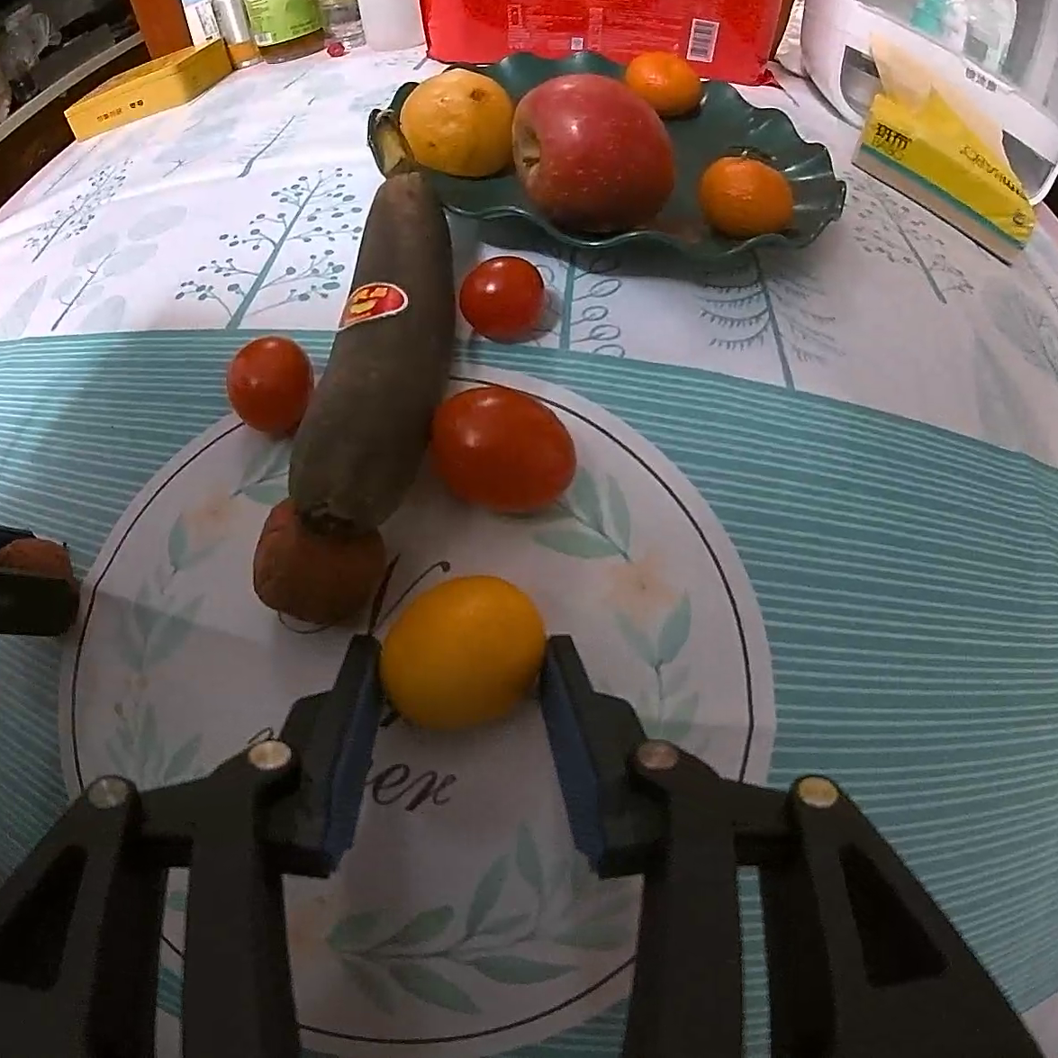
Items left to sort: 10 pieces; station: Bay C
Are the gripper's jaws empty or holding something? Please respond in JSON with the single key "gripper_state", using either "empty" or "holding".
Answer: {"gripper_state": "holding"}
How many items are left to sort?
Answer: There are 10 pieces left to sort.
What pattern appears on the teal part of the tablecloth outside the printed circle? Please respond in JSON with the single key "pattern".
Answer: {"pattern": "thin pale stripes"}
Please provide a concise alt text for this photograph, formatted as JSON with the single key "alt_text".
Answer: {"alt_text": "A black gripper at a table with a patterned cloth, with assorted fruit in front of it and a wavy-edged green dish of fruit behind."}
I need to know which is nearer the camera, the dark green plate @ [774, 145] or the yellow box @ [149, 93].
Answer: The dark green plate
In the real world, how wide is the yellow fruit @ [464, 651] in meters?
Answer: 0.033 metres
